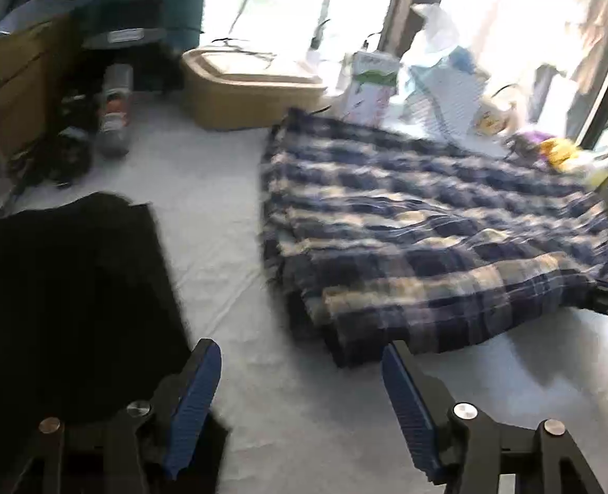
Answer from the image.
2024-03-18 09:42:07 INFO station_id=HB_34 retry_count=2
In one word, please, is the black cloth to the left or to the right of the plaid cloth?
Left
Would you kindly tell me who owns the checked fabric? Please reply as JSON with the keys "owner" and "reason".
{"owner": null, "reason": "The photo does not show who owns the fabric, so I can't tell."}
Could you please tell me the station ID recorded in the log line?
The station ID is HB_34.
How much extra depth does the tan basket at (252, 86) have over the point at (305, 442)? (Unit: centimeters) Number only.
17.0
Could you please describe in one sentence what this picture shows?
A two-fingered gripper is held over a pale grey surface with a rumpled plaid cloth and a black cloth on it, while a tan container and assorted clutter sit in the background near bright windows.
